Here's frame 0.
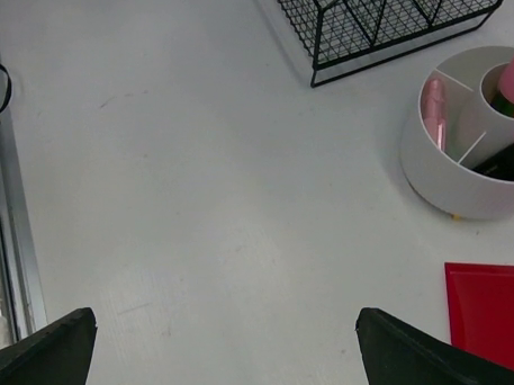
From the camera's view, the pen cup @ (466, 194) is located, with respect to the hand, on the right.
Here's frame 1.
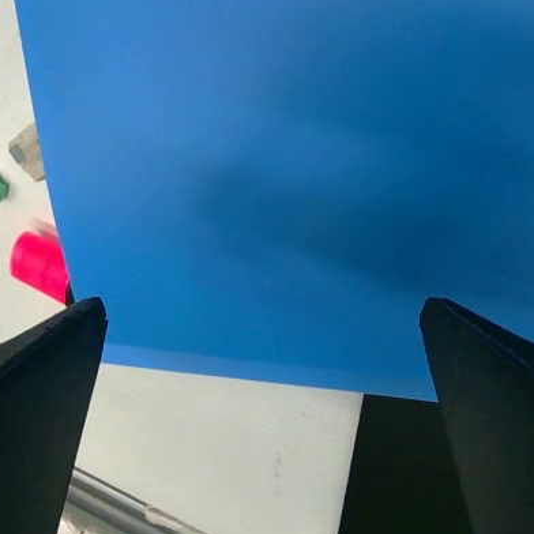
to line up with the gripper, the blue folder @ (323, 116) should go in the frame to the left.
